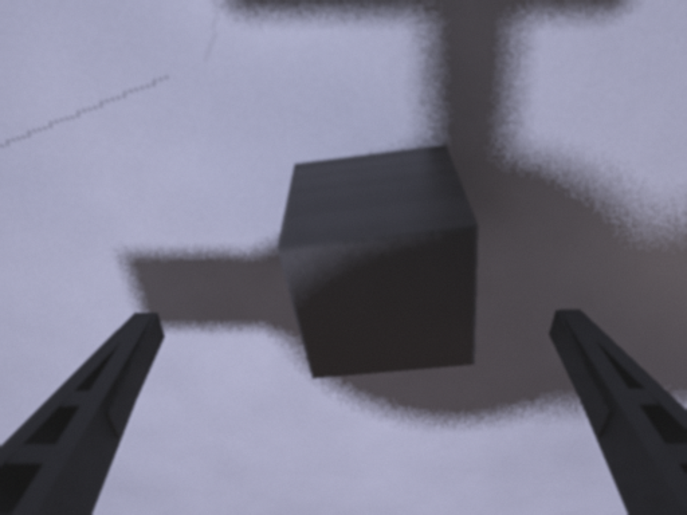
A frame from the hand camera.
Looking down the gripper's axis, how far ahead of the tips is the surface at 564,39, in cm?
1.8 centimeters.

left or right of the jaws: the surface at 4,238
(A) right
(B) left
B

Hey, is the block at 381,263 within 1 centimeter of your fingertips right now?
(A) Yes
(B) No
B

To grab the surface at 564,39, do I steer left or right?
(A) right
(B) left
A

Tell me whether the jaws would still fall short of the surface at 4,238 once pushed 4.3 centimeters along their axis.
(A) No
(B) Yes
A

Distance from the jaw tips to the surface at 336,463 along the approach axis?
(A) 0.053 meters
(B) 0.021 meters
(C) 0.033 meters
B

